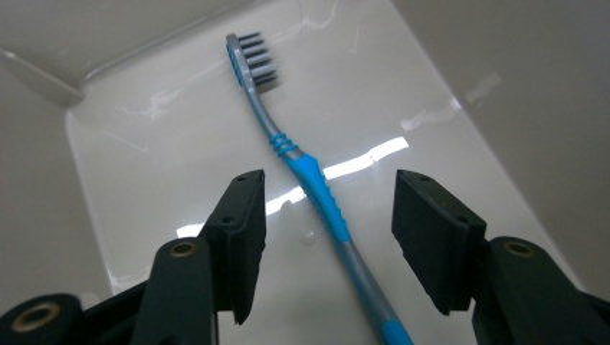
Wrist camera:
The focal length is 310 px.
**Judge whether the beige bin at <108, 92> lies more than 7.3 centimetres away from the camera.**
Yes

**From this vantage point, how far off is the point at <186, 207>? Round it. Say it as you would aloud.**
Fourteen centimetres

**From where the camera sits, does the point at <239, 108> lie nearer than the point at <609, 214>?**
No

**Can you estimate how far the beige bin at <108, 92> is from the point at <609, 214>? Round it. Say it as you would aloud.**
Twenty-one centimetres

